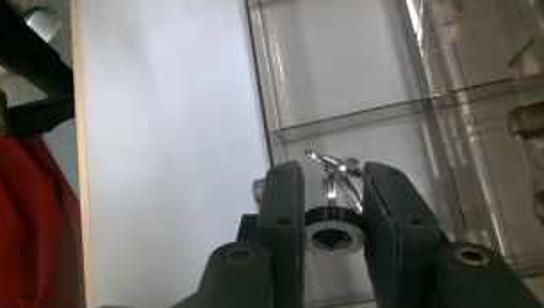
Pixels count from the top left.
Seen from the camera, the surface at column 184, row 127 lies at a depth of 19 centimeters.
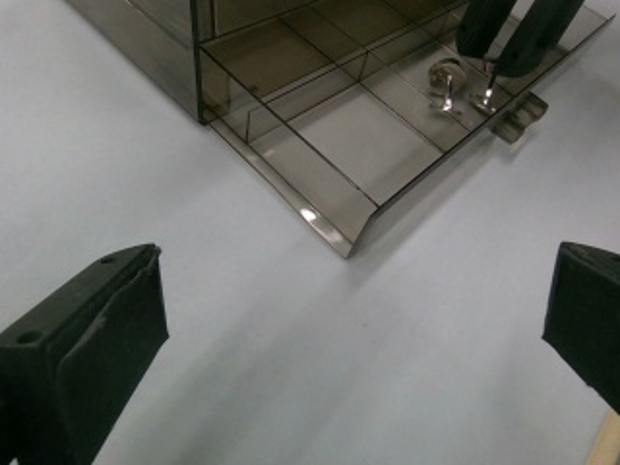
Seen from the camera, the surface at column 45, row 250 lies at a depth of 14 centimeters.
